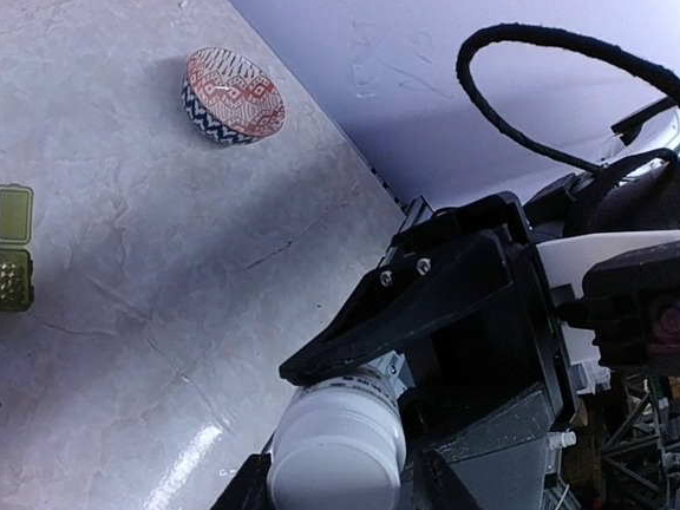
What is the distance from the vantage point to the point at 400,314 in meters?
0.119

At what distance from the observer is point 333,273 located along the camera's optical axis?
1.488 ft

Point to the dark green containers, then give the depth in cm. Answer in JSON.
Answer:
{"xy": [10, 278], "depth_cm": 20.1}

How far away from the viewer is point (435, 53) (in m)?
0.569

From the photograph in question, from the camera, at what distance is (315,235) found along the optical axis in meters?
0.460

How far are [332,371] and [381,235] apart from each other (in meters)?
0.458

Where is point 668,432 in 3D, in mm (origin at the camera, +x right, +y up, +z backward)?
(2871, -1528, -2602)

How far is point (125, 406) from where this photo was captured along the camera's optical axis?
0.242 meters

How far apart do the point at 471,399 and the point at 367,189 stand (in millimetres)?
470

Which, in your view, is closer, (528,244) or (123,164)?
(528,244)

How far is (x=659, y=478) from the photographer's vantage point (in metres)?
2.094

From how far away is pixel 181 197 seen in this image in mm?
351

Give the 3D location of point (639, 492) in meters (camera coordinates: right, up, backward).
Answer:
(2.301, -1.806, -2.243)

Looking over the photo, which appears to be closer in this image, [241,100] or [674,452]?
[241,100]

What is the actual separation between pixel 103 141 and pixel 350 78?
1.438 feet

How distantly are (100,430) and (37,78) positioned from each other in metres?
0.300

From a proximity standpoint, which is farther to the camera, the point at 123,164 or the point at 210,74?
the point at 210,74

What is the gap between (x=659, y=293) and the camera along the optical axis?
0.085 meters
